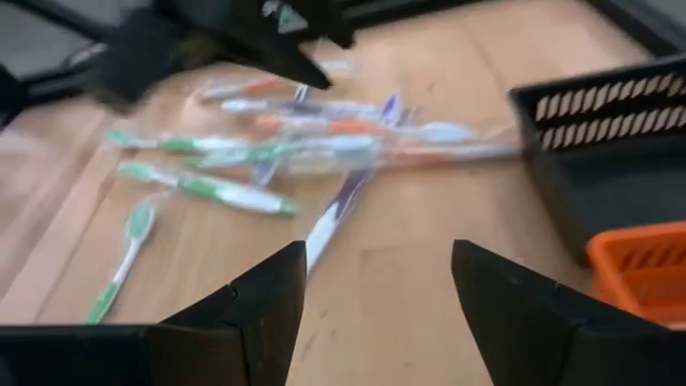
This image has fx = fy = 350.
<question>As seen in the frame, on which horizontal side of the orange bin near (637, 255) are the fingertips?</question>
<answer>Left</answer>
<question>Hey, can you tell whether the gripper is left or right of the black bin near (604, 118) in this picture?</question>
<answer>Left</answer>
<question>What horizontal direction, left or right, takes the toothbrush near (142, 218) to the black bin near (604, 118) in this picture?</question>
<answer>Right</answer>
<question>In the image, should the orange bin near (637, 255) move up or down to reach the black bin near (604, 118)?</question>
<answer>Up</answer>
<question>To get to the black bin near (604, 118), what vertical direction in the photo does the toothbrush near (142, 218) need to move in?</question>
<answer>Up</answer>
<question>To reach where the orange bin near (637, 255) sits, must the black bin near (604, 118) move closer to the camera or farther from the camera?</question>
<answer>Closer</answer>
